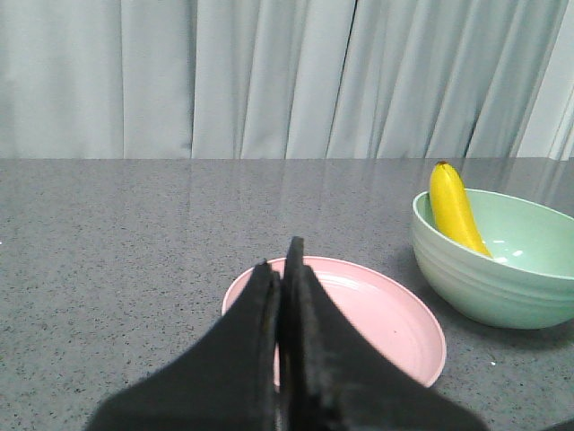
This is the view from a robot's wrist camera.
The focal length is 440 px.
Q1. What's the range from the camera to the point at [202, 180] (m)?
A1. About 0.723 meters

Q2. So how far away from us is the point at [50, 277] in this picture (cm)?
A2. About 43.5 centimeters

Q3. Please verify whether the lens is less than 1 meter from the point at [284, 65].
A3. Yes

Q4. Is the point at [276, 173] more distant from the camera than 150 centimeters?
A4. No

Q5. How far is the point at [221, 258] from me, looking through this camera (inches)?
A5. About 20.0 inches

